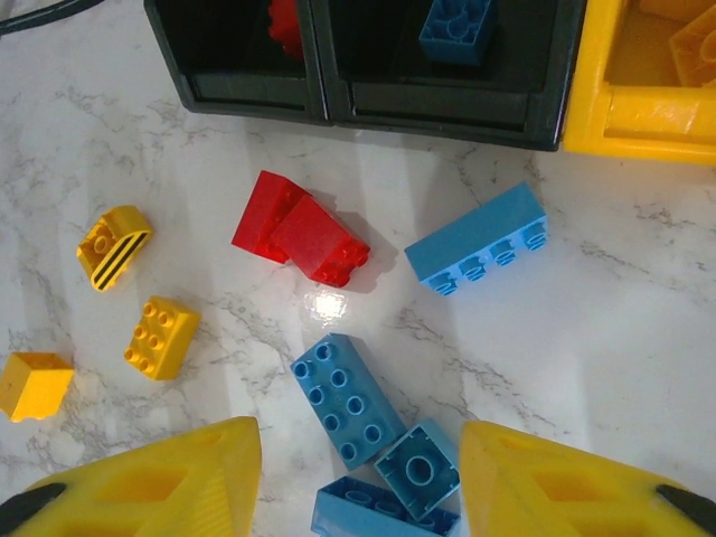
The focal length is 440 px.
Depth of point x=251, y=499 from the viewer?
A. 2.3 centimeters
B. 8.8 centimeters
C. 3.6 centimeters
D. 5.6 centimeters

B. 8.8 centimeters

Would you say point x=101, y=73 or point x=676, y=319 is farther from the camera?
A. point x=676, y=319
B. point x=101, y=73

B. point x=101, y=73

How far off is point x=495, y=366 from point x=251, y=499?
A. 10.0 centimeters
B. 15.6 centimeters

B. 15.6 centimeters

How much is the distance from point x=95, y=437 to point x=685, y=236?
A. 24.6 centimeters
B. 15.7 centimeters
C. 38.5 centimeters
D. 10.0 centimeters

C. 38.5 centimeters

